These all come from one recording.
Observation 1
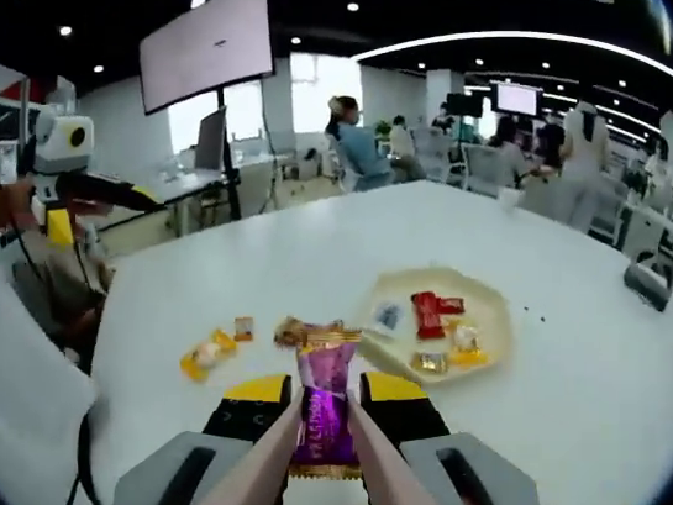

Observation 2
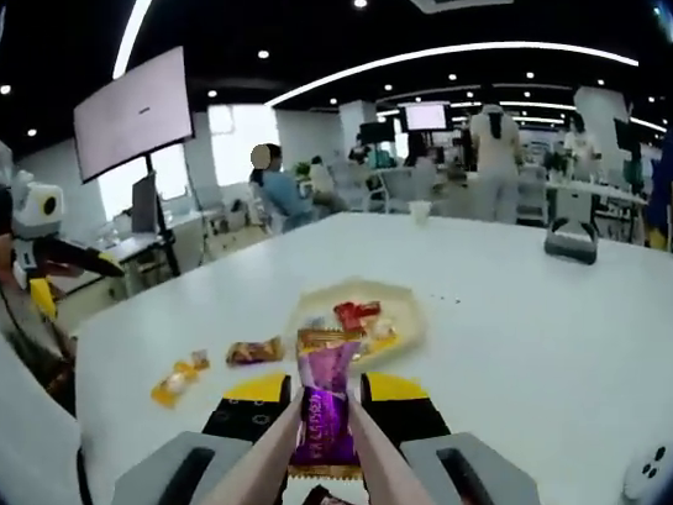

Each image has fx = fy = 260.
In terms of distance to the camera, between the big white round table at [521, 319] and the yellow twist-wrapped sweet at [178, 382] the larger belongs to the big white round table.
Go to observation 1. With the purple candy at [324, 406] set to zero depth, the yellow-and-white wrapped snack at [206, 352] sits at 166 millimetres.
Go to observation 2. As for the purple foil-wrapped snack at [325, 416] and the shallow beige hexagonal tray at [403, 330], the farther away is the shallow beige hexagonal tray.
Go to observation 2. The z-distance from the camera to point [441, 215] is 2215 millimetres.
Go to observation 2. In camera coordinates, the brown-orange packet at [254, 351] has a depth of 333 millimetres.
